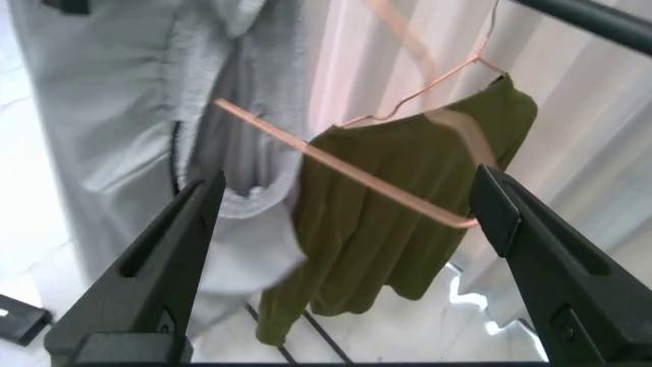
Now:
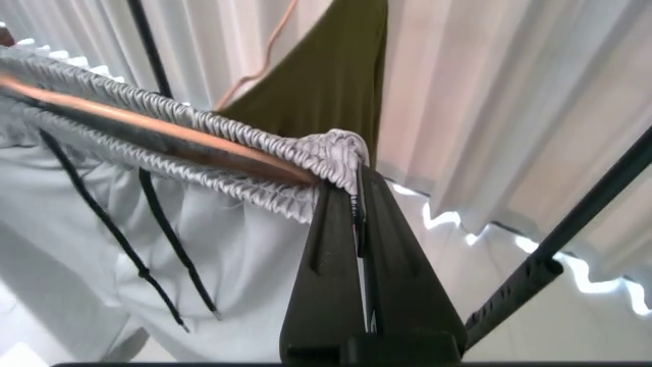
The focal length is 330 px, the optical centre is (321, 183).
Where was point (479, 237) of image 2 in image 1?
[502, 329]
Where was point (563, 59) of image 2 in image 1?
[641, 188]
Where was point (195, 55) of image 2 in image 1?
hidden
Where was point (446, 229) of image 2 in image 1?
[470, 310]
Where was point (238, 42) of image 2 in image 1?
[329, 75]
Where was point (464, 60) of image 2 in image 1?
[539, 158]
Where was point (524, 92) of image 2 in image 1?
[591, 205]
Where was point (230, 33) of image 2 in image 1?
[325, 66]
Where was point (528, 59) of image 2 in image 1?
[604, 177]
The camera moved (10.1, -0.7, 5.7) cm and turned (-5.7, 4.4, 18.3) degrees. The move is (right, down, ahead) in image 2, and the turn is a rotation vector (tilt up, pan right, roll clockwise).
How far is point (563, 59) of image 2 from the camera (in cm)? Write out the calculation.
Same point in image 1: (641, 188)
Lens distortion: too large to triangulate
Depth by eye ≈ 83.7 cm
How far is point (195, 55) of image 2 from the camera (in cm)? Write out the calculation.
Same point in image 1: hidden, so can't triangulate
Depth by eye ≈ 152.7 cm
